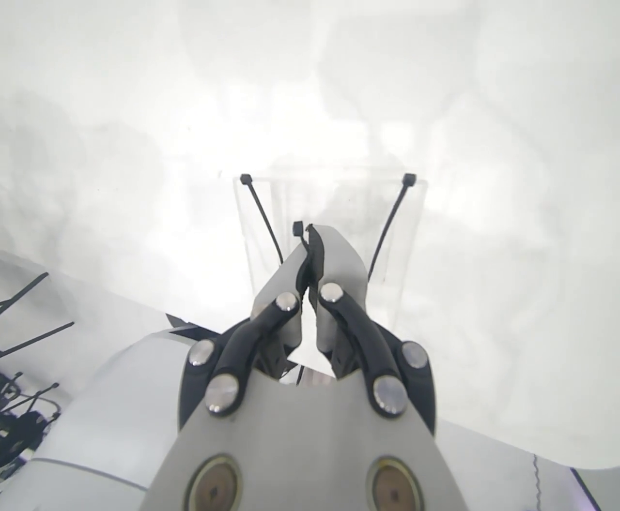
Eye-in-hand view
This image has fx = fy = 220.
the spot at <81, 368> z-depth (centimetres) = 206.9
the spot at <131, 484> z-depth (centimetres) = 28.9
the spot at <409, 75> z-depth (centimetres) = 11.2
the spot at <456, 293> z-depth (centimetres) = 16.0
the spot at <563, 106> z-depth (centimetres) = 10.5
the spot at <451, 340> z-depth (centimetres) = 18.0
